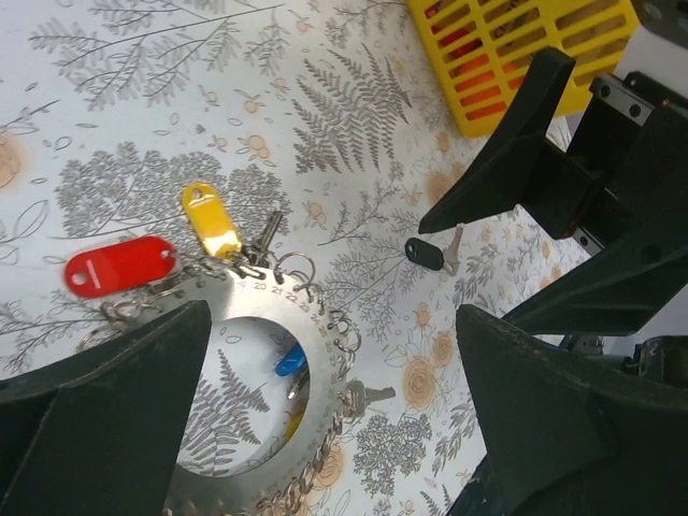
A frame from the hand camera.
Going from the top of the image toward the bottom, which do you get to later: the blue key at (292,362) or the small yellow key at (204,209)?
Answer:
the blue key
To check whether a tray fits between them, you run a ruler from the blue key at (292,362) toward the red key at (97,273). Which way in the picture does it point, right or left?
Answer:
left
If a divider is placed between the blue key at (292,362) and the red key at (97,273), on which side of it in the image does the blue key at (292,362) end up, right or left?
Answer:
right
